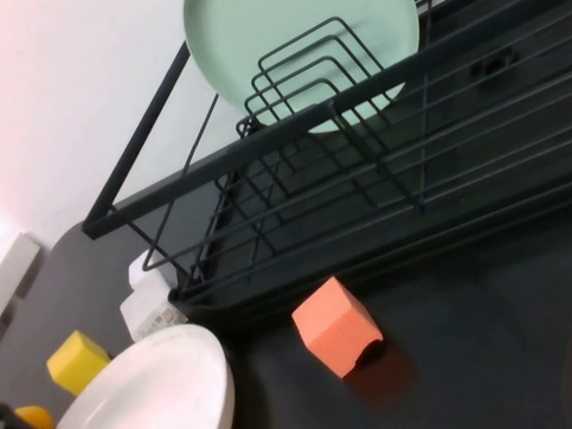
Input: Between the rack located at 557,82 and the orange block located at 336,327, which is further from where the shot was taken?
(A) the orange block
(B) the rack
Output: B
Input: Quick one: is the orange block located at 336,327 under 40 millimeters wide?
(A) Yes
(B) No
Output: B
